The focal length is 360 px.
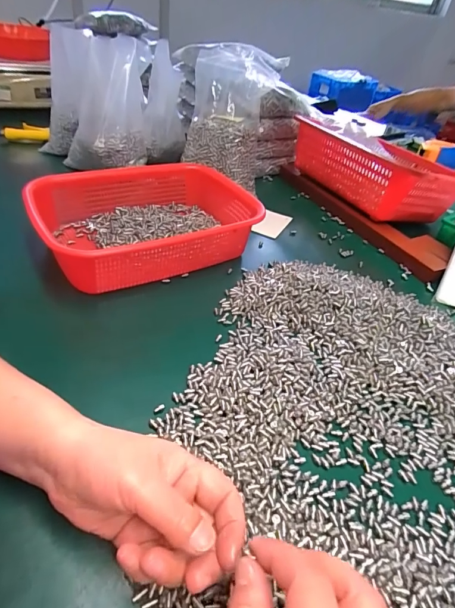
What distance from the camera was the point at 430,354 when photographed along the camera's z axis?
1.331 ft

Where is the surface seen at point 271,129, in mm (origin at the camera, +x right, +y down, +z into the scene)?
(89, -352, 726)

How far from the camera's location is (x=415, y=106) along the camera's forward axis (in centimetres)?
153.8

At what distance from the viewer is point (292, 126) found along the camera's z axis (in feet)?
2.429

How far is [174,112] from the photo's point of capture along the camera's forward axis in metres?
0.691

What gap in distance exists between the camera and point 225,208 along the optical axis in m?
0.593

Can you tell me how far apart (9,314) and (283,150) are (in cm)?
61.4

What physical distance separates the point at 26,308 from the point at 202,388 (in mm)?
228

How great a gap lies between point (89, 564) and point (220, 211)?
49.6 centimetres

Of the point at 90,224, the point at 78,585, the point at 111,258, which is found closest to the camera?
the point at 78,585

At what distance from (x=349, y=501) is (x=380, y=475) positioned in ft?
0.126

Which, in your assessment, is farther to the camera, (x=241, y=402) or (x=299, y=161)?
(x=299, y=161)

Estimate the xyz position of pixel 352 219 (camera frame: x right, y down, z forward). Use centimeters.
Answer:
(21.8, -14.9, 63.5)

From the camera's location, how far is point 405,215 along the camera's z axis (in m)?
0.613

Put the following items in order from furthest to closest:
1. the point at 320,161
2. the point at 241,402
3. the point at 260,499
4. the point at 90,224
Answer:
the point at 320,161
the point at 90,224
the point at 241,402
the point at 260,499

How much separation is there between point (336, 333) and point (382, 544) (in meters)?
0.206

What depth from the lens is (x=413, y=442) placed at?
1.083 ft

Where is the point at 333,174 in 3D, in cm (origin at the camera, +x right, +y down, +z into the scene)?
(19.6, -24.1, 67.2)

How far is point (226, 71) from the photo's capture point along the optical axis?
0.674m

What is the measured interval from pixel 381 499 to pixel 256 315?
21.8cm

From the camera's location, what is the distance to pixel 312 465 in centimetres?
30.4

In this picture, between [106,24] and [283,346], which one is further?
[106,24]
